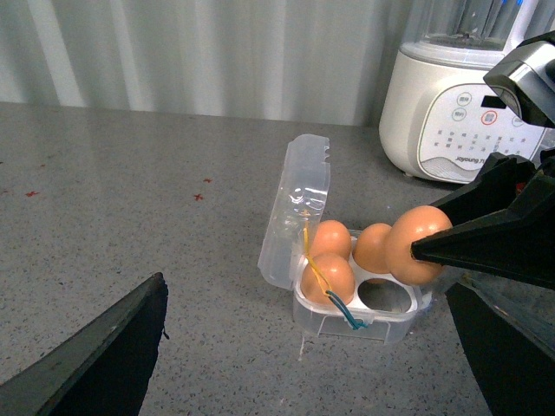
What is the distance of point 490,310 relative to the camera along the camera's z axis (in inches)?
3.27

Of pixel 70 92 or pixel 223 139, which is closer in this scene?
pixel 223 139

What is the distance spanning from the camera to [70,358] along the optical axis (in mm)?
66

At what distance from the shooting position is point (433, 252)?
0.660 feet

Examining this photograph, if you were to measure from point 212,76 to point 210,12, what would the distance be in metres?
0.114

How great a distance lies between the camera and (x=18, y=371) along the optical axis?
23.8 centimetres

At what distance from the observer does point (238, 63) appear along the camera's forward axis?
0.683 m

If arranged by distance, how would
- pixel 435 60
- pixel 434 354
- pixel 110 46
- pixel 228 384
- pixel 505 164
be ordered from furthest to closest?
1. pixel 110 46
2. pixel 435 60
3. pixel 434 354
4. pixel 228 384
5. pixel 505 164

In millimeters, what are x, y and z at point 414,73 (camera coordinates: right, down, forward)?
(184, -187, 458)

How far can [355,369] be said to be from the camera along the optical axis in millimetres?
254

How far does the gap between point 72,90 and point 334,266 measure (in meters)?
0.733

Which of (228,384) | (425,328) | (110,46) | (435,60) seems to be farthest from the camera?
(110,46)

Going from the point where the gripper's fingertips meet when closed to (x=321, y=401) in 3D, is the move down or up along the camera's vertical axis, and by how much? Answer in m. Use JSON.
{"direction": "down", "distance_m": 0.106}

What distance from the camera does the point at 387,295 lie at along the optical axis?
0.296 meters

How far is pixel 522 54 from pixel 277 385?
245 millimetres

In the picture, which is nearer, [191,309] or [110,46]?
[191,309]

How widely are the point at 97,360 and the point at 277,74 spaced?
0.695m

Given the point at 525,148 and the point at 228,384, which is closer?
the point at 228,384

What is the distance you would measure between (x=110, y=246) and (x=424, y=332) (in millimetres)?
309

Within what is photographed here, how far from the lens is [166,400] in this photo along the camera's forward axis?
227mm

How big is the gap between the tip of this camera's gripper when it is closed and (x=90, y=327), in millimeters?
56

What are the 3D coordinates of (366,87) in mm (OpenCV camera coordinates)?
(179, -253, 692)

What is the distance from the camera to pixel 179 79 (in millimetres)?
704

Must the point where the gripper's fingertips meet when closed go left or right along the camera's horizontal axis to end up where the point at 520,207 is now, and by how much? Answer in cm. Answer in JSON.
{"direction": "right", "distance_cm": 11.2}

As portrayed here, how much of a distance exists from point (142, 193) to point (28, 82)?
51.4cm

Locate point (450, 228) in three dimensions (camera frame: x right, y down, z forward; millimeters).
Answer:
(100, 9, 198)

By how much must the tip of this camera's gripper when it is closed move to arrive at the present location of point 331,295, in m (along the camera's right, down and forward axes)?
(0.030, 0.037, 0.144)
